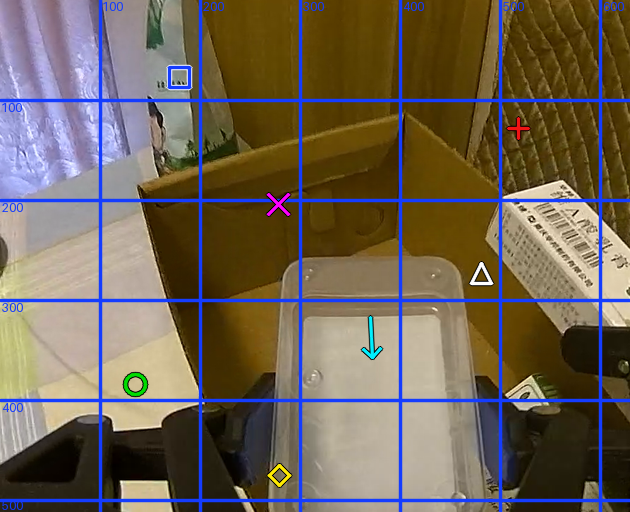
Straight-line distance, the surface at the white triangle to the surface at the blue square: 285 mm.
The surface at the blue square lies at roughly 405 mm from the camera.
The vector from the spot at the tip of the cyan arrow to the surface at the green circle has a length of 284 mm.
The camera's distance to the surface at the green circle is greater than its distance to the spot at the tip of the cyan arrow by 229 mm.
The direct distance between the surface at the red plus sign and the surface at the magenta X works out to 506 mm.
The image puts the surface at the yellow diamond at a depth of 128 mm.
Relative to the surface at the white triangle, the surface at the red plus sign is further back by 369 mm.
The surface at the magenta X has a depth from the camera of 394 mm.
